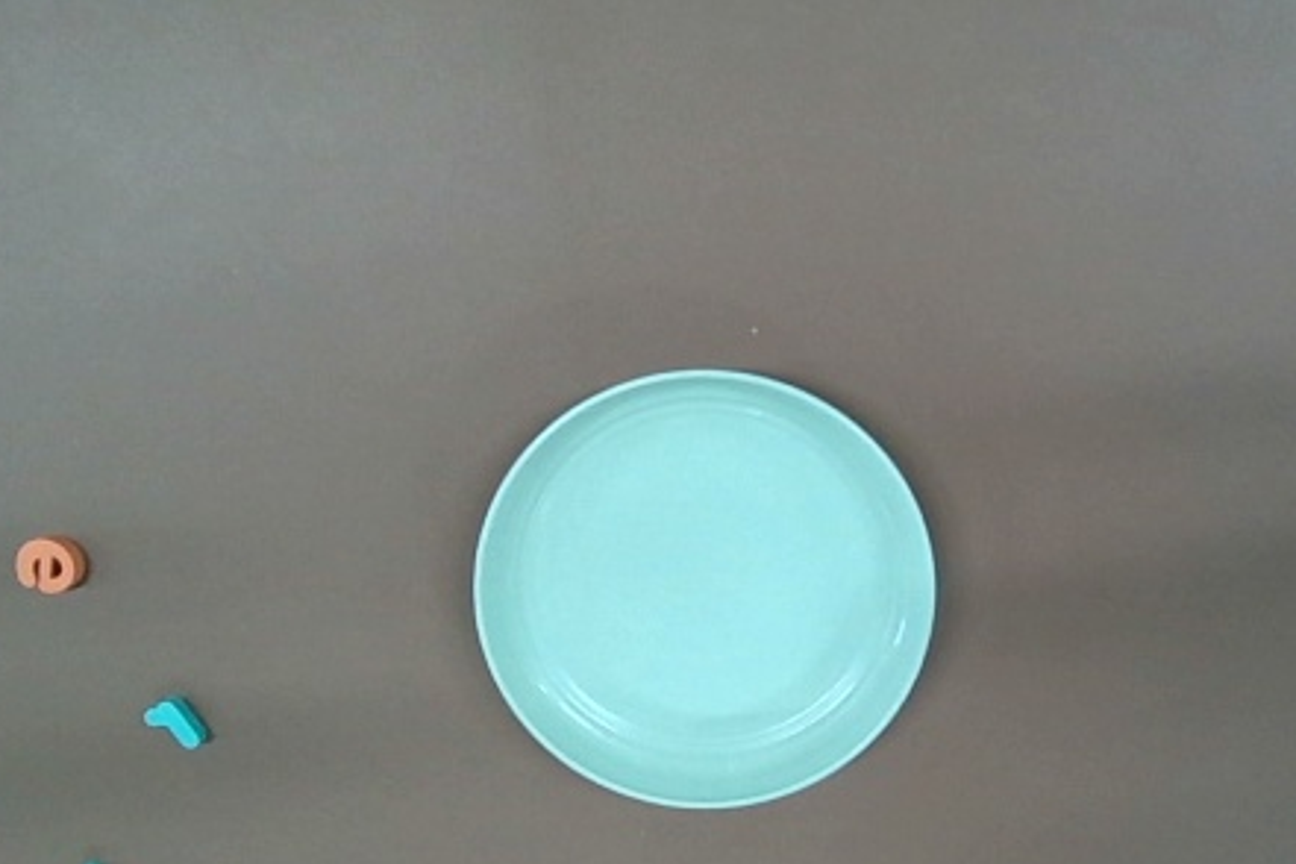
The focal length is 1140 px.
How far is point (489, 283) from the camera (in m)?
0.478
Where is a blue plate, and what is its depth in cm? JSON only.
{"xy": [703, 580], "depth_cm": 50.9}
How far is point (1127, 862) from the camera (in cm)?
55.2
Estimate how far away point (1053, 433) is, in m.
0.497
